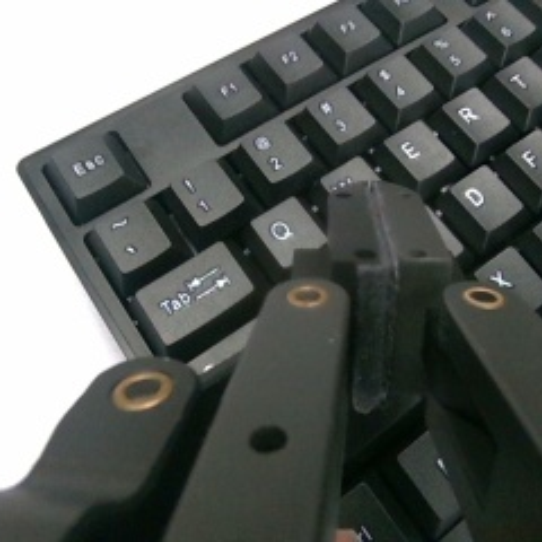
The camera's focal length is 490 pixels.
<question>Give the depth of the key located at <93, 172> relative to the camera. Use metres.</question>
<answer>0.111 m.</answer>
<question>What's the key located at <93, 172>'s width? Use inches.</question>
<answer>0.7 in.</answer>
